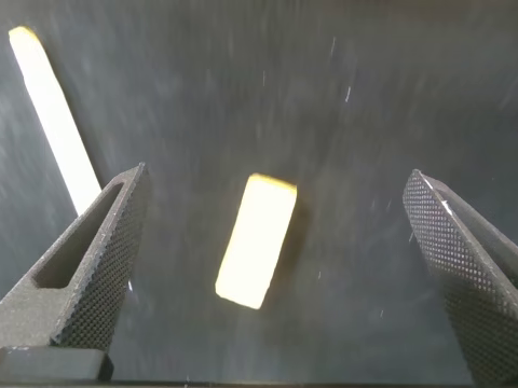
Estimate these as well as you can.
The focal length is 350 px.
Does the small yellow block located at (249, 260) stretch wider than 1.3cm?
yes
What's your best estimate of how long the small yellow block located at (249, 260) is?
2.7in
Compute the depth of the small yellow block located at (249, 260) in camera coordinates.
7.3in
